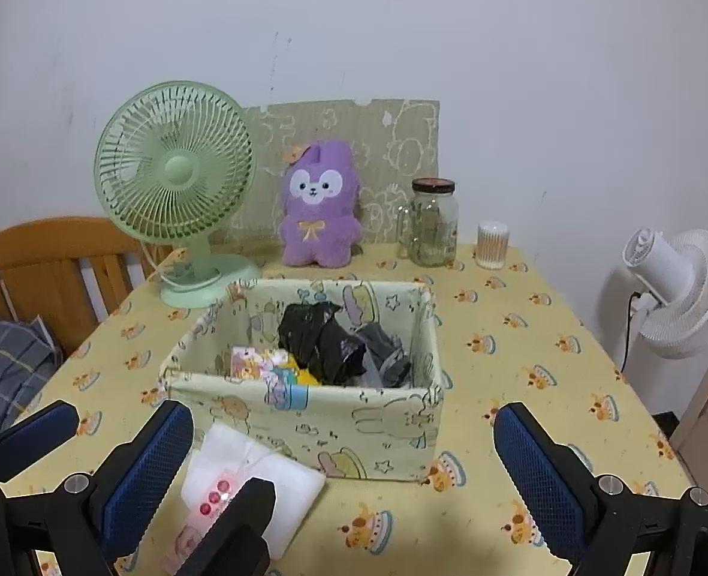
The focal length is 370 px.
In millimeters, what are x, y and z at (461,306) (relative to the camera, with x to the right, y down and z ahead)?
(148, 25, 493)

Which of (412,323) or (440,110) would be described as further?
(440,110)

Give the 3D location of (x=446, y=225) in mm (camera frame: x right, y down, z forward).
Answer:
(151, -102, 585)

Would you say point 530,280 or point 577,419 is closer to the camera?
point 577,419

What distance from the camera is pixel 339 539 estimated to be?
212 millimetres

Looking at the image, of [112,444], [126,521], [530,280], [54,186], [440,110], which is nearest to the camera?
[126,521]

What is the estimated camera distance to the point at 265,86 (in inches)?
23.28

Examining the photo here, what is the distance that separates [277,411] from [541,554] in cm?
21.3

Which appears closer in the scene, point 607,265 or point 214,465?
point 214,465

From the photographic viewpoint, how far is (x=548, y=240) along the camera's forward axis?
2.309 feet

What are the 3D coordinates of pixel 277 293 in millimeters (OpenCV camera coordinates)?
(-74, 5, 355)

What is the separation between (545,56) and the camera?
0.537 m

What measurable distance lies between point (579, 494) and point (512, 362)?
0.341m

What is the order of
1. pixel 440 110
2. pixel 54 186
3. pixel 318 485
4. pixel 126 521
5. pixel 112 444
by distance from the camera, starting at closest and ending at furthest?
pixel 126 521, pixel 318 485, pixel 112 444, pixel 440 110, pixel 54 186

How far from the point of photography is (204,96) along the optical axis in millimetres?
382

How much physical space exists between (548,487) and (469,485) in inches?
8.11

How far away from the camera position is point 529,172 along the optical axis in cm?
64.5

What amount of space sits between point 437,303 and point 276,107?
0.448 m

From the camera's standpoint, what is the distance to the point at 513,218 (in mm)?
688

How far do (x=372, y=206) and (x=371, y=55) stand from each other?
0.943 ft

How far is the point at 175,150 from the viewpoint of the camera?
378mm

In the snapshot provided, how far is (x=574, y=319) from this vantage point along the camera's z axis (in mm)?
447

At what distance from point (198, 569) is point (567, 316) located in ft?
1.706
